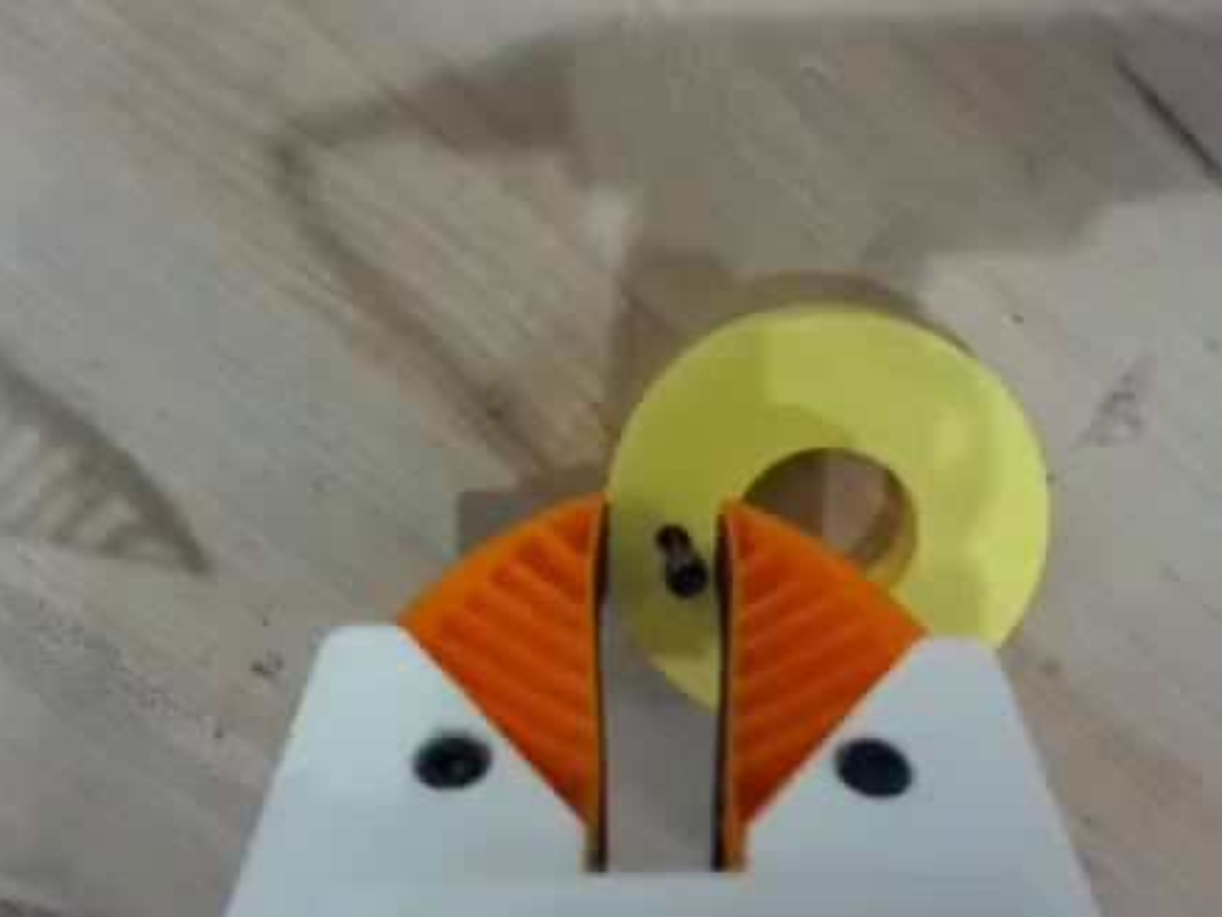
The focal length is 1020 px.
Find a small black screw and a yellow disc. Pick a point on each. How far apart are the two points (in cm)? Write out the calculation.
Small black screw: pixel (678, 554), depth ≈ 19.2 cm
Yellow disc: pixel (957, 462), depth ≈ 19.3 cm
Gap across the image ≈ 5.5 cm
Depth gap = 19.3 - 19.2 = 0.1 cm
Distance = √(gap across the image² + depth gap²) = √(5.5² + 0.1²) = 5.5 cm
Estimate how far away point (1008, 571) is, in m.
0.197
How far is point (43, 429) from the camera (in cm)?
21.6
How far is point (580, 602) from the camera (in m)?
0.169
